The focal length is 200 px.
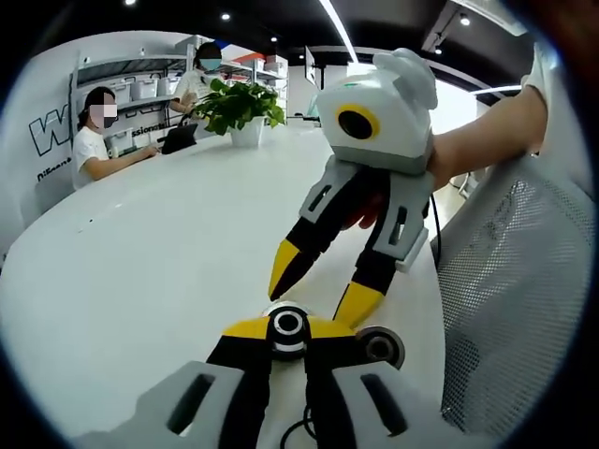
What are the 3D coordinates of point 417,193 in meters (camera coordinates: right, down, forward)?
(0.079, -0.022, 0.110)

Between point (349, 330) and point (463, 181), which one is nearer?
point (349, 330)

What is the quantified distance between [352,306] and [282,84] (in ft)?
16.52

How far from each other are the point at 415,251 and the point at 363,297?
0.04 metres

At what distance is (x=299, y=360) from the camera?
116mm

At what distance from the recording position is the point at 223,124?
0.66 m

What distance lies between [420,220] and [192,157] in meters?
0.74

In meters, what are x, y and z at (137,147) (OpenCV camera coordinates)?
(-1.799, -0.910, 1.569)

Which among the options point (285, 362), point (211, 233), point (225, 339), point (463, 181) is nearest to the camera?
point (225, 339)

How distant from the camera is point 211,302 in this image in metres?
0.15

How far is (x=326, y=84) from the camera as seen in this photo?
434.0 centimetres

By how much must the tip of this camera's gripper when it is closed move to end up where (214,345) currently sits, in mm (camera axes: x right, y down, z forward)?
(-64, 30, 5)

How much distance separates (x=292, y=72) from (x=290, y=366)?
243.63 inches

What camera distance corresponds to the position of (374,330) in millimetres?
119

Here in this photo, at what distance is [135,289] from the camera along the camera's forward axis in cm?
15.0

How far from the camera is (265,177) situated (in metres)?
0.42

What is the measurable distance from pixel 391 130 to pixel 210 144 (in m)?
0.95

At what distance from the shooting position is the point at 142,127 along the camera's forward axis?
1.80m

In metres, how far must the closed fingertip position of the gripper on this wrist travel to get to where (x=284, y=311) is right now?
0.02

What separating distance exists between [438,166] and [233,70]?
12.454ft

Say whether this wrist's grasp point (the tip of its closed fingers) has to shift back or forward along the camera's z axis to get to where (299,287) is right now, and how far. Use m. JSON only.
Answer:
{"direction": "forward", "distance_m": 0.059}

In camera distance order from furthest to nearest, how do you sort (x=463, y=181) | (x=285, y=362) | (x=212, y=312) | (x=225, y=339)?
(x=463, y=181)
(x=212, y=312)
(x=285, y=362)
(x=225, y=339)

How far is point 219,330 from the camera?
0.435 feet

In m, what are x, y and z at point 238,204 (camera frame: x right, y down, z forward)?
(-0.093, -0.037, 0.309)

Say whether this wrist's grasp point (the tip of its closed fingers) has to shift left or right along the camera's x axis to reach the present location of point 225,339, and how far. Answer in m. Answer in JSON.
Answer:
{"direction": "left", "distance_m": 0.036}

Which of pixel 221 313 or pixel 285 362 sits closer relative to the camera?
pixel 285 362

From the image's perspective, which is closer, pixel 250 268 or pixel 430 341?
pixel 430 341
